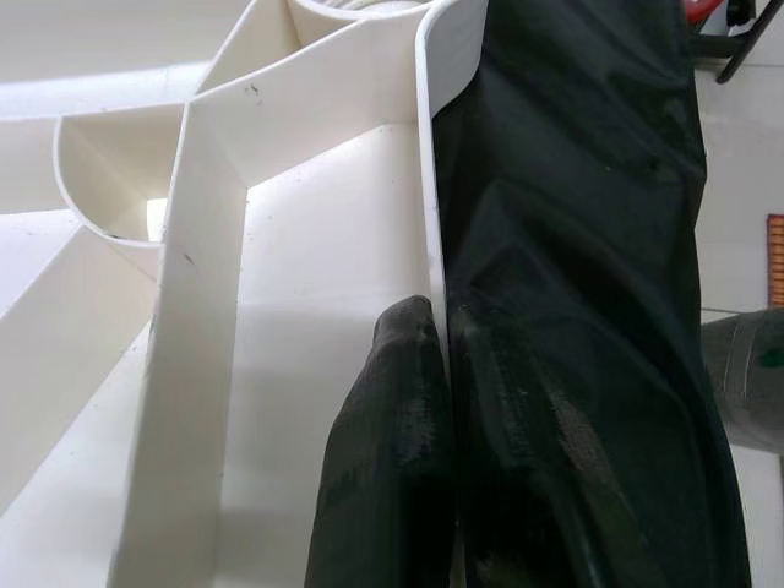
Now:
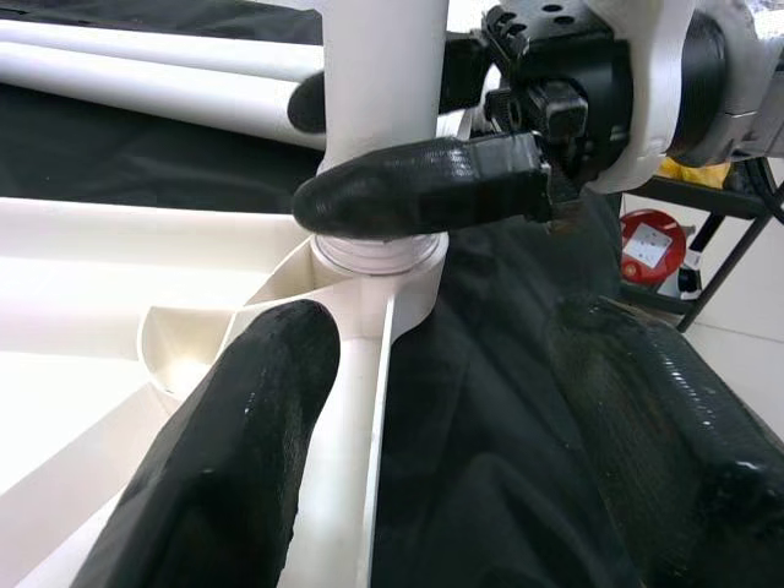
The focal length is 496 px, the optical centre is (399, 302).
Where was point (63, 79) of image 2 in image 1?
out of view
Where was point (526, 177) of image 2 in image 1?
out of view
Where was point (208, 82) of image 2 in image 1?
out of view
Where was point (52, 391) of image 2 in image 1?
out of view
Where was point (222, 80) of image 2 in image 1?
out of view
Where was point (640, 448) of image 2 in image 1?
on the gripper
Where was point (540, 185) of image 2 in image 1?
out of view
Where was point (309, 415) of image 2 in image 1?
on the gripper
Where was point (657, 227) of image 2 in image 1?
out of view
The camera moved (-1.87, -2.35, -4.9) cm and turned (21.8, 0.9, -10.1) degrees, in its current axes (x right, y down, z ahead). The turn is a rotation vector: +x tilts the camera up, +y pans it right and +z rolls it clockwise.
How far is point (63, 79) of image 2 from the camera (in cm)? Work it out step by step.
In image 1: out of view, so can't triangulate
Estimated depth ≈ 31.4 cm
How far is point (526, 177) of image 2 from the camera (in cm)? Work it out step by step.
In image 1: out of view, so can't triangulate
Estimated depth ≈ 13.1 cm
